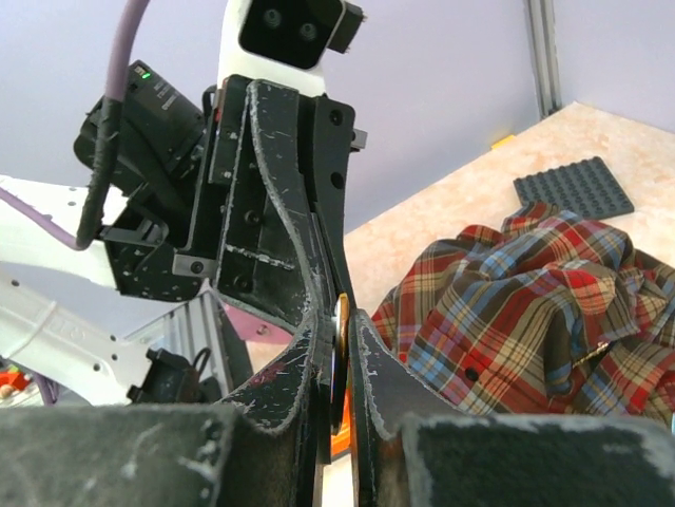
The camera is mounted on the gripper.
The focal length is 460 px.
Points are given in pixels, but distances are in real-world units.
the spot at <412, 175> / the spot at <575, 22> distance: 35.9 centimeters
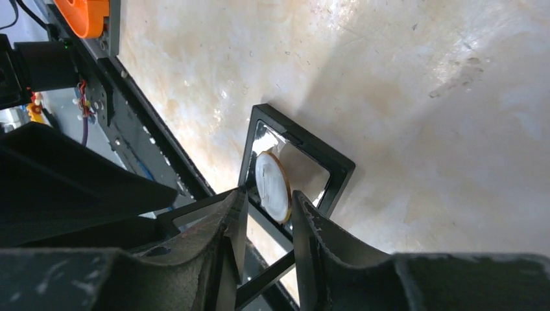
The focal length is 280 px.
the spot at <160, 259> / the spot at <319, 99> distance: 10.9 centimeters
